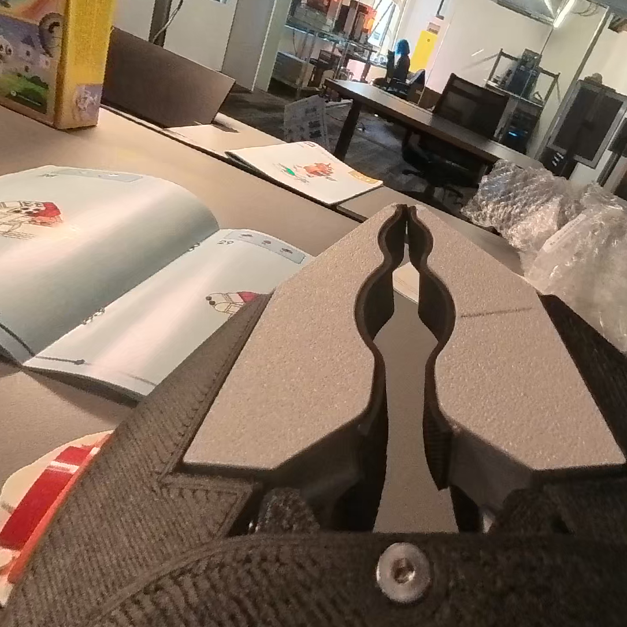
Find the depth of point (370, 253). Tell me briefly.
About 10.8 centimetres from the camera.
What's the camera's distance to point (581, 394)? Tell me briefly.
Estimated at 6.9 centimetres.
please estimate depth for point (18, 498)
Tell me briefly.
16.4 centimetres.
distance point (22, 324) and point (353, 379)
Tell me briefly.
About 18.3 centimetres, straight-line.
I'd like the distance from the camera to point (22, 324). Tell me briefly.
Somewhere near 21.8 centimetres.
